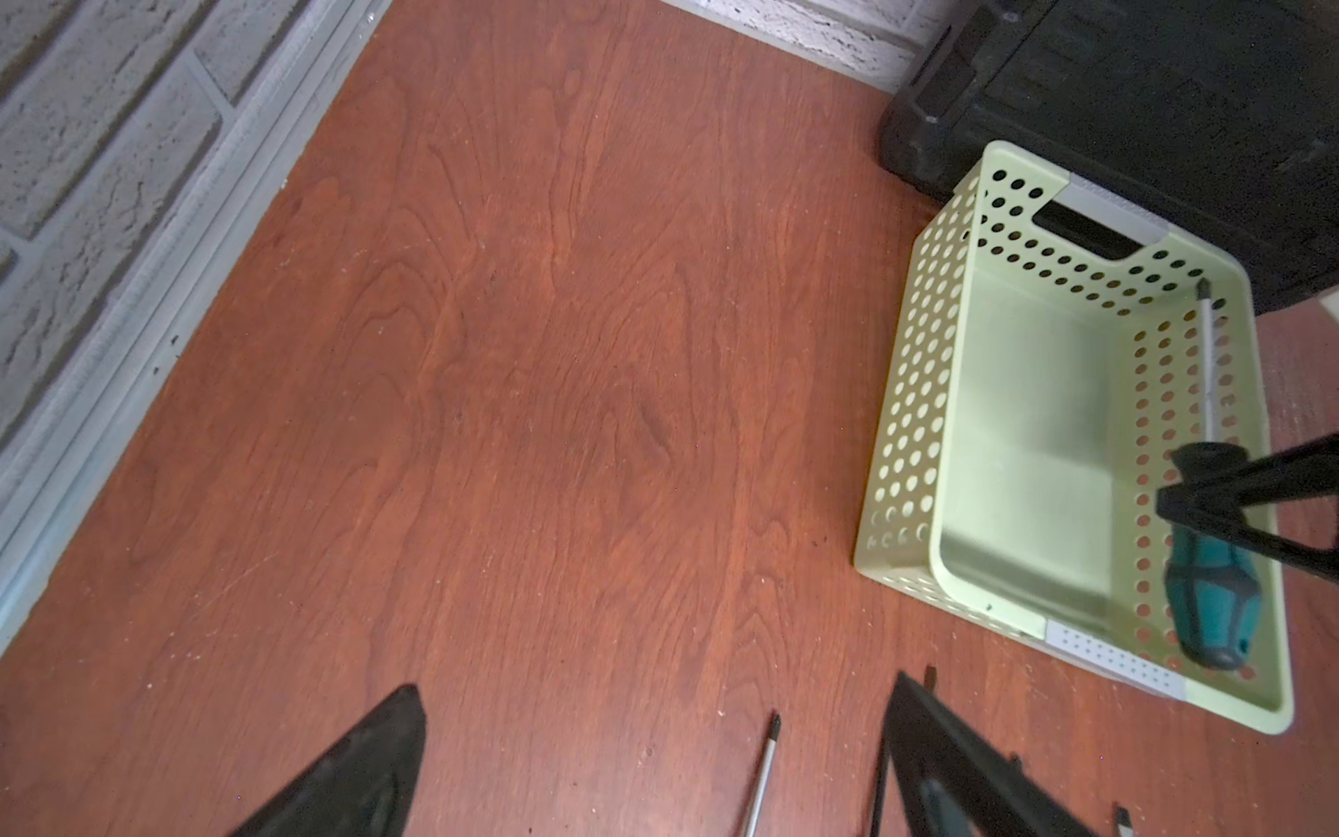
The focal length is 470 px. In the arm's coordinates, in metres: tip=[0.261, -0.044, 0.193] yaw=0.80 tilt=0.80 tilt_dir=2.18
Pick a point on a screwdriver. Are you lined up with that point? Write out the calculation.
Screwdriver: pixel (1211, 579)
Going straight down, the gripper lands at: (594, 634)
Gap right in the image ≈ 0.288 m
Gap up in the image ≈ 0.023 m
Image right, in the arm's axes = (cos(yaw), sin(yaw)) = (cos(0.80), sin(0.80)) = (0.697, 0.717)
Image up, in the arm's axes = (-sin(yaw), cos(yaw)) = (-0.717, 0.697)
Move = gap right × image right + gap up × image up = 0.288 × (0.697, 0.717) + 0.023 × (-0.717, 0.697) = (0.184, 0.223) m
New position = tip + move = (0.261, -0.044) + (0.184, 0.223) = (0.445, 0.179) m
Length of the move = √(0.184² + 0.223²) = 0.289 m
Lined up (within 0.02 m)? 0.289 ≥ 0.02, so no
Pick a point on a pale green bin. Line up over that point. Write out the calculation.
Pale green bin: pixel (1043, 376)
Going straight down, the gripper lands at: (594, 634)
Gap right in the image ≈ 0.355 m
Gap up in the image ≈ 0.173 m
Image right, in the arm's axes = (cos(yaw), sin(yaw)) = (cos(0.80), sin(0.80)) = (0.697, 0.717)
Image up, in the arm's axes = (-sin(yaw), cos(yaw)) = (-0.717, 0.697)
Move = gap right × image right + gap up × image up = 0.355 × (0.697, 0.717) + 0.173 × (-0.717, 0.697) = (0.123, 0.375) m
New position = tip + move = (0.261, -0.044) + (0.123, 0.375) = (0.384, 0.331) m
Length of the move = √(0.123² + 0.375²) = 0.395 m
Lined up already (within 0.02 m)? 0.395 ≥ 0.02, so no
